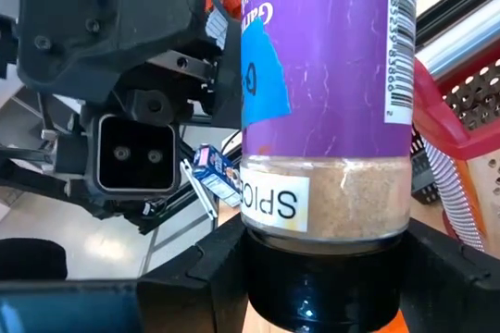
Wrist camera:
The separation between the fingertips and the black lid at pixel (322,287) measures 4.1 centimetres.
